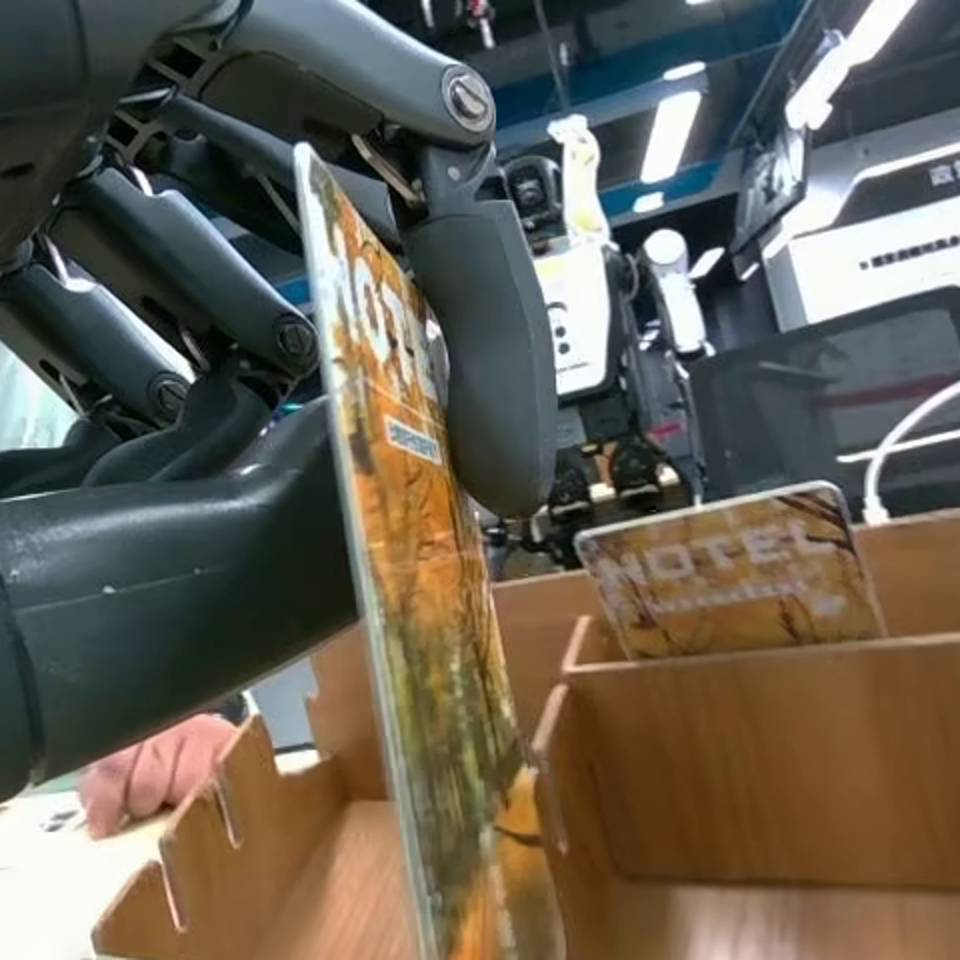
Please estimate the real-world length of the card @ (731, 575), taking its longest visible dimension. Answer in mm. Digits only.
57

